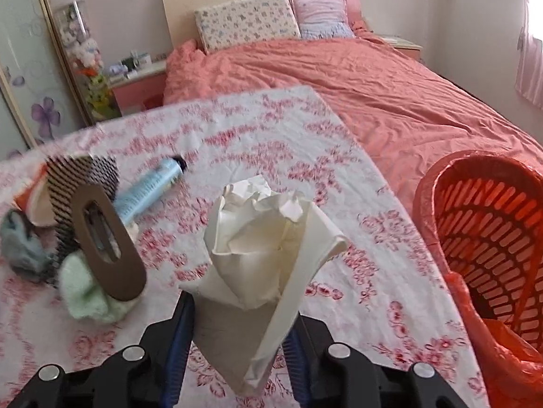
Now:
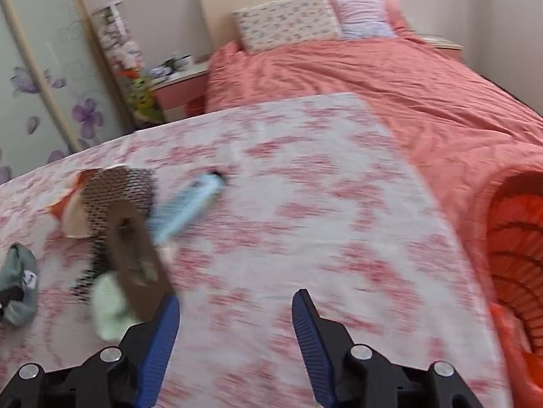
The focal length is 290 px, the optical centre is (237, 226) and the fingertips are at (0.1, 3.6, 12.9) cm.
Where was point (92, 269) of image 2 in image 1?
[59, 252]
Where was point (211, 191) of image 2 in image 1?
[172, 176]
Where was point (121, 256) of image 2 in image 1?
[88, 237]
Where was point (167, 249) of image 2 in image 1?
[131, 230]
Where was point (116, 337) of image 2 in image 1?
[84, 314]
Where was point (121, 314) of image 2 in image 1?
[89, 292]
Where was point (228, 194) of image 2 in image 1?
[189, 179]
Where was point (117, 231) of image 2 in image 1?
[83, 214]
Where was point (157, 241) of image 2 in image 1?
[122, 222]
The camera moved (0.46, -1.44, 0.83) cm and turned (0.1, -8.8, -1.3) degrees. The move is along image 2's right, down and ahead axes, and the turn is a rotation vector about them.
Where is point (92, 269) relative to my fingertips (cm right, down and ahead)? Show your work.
In image 1: (59, 252)
Lens distortion: too large to triangulate
Depth ~ 19.4 cm
Right of the camera ~ -10.7 cm
Down from the camera ~ 3.2 cm
From the fingertips = (right, down, depth) - fingertips = (-10.7, 3.2, 19.4) - (0.1, 3.6, 12.9) = (-10.8, -0.4, 6.5) cm
Between the fingers? no
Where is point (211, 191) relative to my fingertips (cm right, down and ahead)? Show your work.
In image 1: (172, 176)
Lens distortion: too large to triangulate
Depth ~ 22.9 cm
Right of the camera = (x - centre x) * depth / focal length = (211 - 237) * 22.9 / 290 = -2.1 cm
Down from the camera = (y - centre y) * depth / focal length = (191 - 226) * 22.9 / 290 = -2.8 cm
From the fingertips = (right, down, depth) - fingertips = (-2.1, -2.8, 22.9) - (0.1, 3.6, 12.9) = (-2.2, -6.4, 10.0) cm
Between the fingers? no
